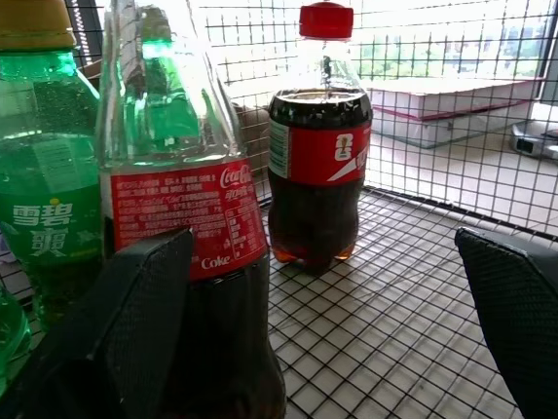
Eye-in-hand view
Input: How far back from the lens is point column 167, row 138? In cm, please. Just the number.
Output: 11.1
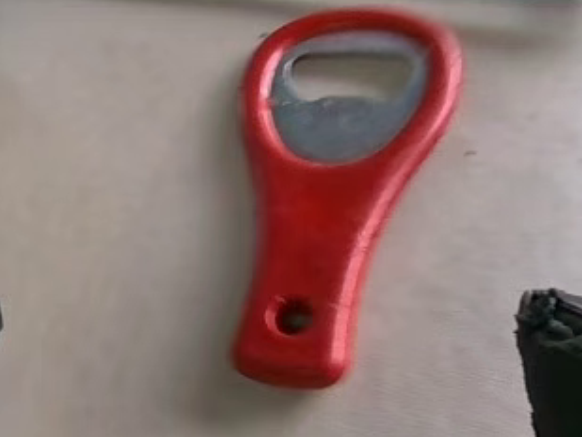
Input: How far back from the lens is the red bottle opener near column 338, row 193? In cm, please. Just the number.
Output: 14.8
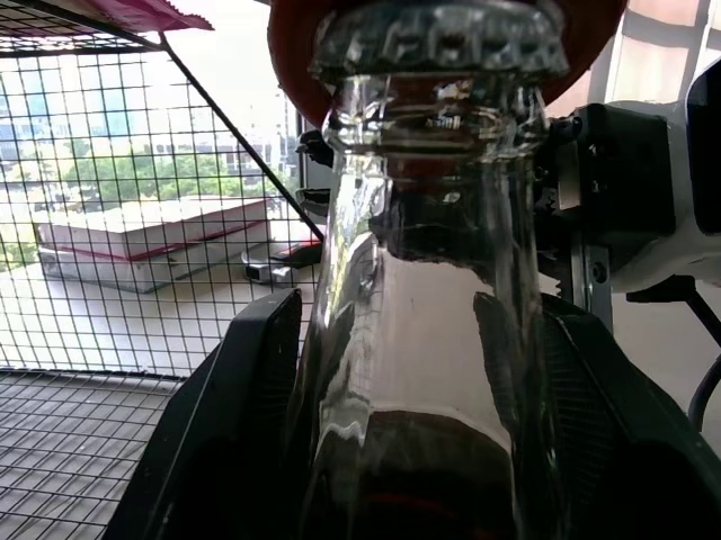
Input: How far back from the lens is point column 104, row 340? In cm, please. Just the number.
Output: 34.8
